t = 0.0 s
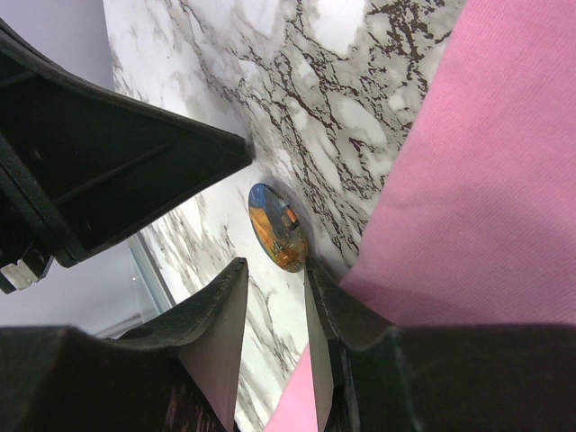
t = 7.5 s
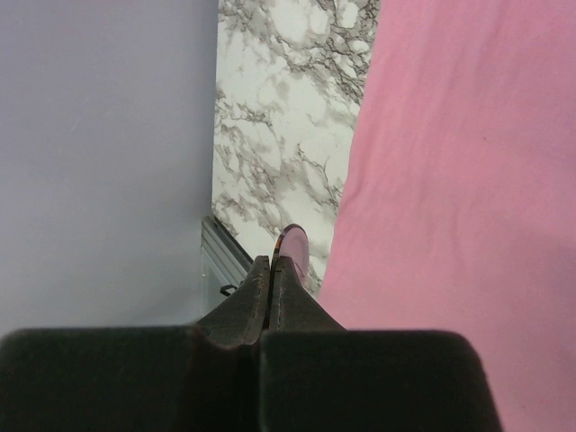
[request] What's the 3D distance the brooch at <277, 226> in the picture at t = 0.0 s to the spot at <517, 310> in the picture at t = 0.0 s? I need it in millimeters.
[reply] 94
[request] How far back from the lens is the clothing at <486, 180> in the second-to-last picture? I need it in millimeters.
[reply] 80
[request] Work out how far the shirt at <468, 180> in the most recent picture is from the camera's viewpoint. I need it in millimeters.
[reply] 252
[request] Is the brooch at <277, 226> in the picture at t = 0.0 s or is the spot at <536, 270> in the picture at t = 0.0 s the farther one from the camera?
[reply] brooch at <277, 226> in the picture at t = 0.0 s
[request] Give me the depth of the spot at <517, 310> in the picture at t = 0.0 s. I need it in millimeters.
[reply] 82
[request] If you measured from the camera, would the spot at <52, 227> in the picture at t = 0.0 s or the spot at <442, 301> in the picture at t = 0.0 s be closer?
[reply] spot at <442, 301> in the picture at t = 0.0 s
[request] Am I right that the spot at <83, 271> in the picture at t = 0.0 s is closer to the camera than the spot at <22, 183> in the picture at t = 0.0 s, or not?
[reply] Nope
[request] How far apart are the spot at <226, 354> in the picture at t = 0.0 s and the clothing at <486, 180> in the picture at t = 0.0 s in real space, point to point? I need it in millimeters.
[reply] 81
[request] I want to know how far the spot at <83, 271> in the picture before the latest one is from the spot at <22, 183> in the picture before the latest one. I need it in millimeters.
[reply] 528
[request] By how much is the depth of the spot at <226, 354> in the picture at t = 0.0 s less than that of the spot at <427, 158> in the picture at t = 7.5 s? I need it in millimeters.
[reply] 177
